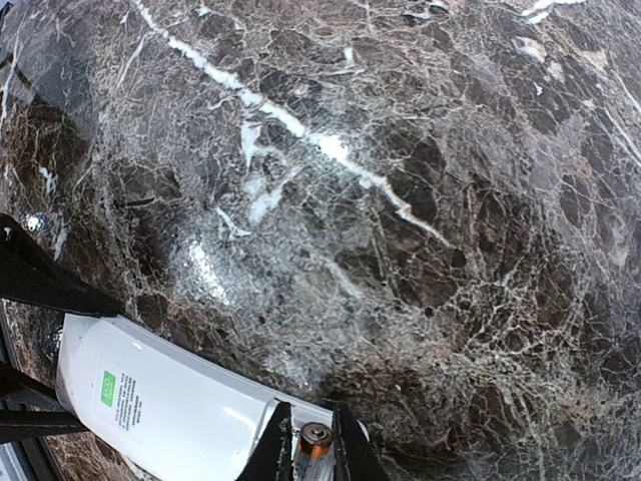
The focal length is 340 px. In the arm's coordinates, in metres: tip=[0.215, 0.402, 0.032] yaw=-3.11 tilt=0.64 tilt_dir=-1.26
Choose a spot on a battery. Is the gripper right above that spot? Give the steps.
Battery: pixel (318, 446)
Going straight down, the gripper lands at: (324, 397)
Error right in the picture ≈ 0.007 m
Error up in the picture ≈ 0.001 m
Picture right, in the arm's axes = (cos(yaw), sin(yaw)) = (cos(-3.11), sin(-3.11)) = (-1.000, -0.032)
Picture up, in the arm's axes = (-sin(yaw), cos(yaw)) = (0.032, -1.000)
Move = error right × picture right + error up × picture up = 0.007 × (-1.000, -0.032) + 0.001 × (0.032, -1.000) = (-0.007, -0.001) m
New position = tip + move = (0.215, 0.402) + (-0.007, -0.001) = (0.208, 0.401) m
Distance to move = √((-0.007)² + (-0.001)²) = 0.007 m
Lined up (within 0.02 m)? 0.007 < 0.02, so yes
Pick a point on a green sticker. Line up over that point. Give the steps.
Green sticker: pixel (107, 380)
Going straight down, the gripper lands at: (324, 397)
Error right in the picture ≈ -0.086 m
Error up in the picture ≈ 0.000 m
Picture right, in the arm's axes = (cos(yaw), sin(yaw)) = (cos(-3.11), sin(-3.11)) = (-1.000, -0.032)
Picture up, in the arm's axes = (-sin(yaw), cos(yaw)) = (0.032, -1.000)
Move = error right × picture right + error up × picture up = -0.086 × (-1.000, -0.032) + 0.000 × (0.032, -1.000) = (0.086, 0.003) m
New position = tip + move = (0.215, 0.402) + (0.086, 0.003) = (0.301, 0.405) m
Distance to move = √(0.086² + 0.003²) = 0.086 m
Lined up before moving (within 0.02 m)? 0.086 ≥ 0.02, so no
